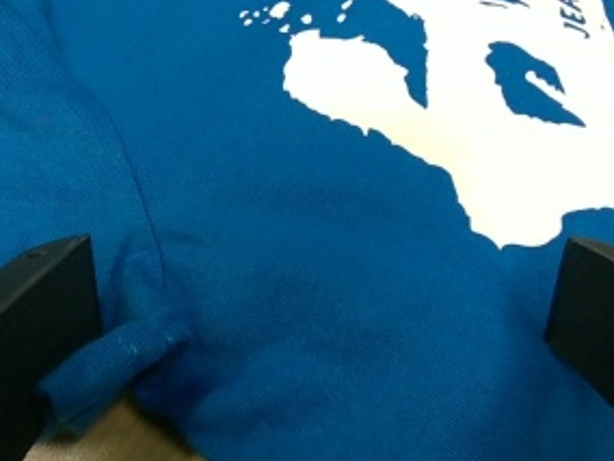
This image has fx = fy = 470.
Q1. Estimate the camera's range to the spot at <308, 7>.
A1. Its depth is about 12.6 cm.

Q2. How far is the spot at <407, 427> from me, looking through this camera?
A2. 7.9 cm or so.

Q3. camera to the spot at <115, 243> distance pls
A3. It's about 8.9 cm away.

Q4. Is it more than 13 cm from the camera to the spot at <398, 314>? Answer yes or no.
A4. No.

